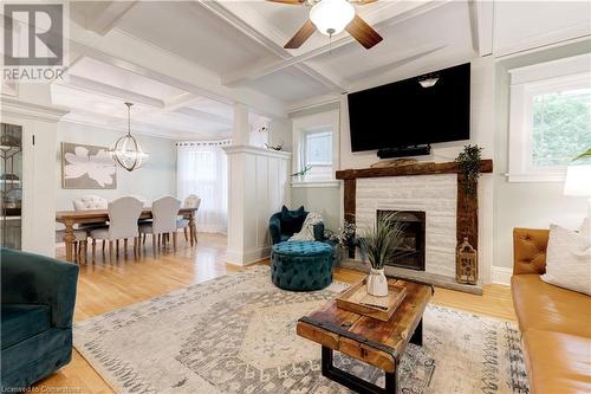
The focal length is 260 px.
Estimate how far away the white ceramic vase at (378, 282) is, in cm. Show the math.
Endpoints: (377, 269), (377, 296)
Actual size ≈ 16.7 cm
Size in pixels = 296 - 269 = 27 px
Distance from the camera = focal length · actual size / size in pixels = 260 · 16.7 / 27 = 160.8 cm
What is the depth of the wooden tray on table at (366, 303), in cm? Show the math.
Endpoints: (341, 291), (398, 307)
Actual size ≈ 33.8 cm
Size in pixels = √((398 - 341)² + (307 - 291)²) = 59 px
Distance from the camera = focal length · actual size / size in pixels = 260 · 33.8 / 59 = 148.9 cm
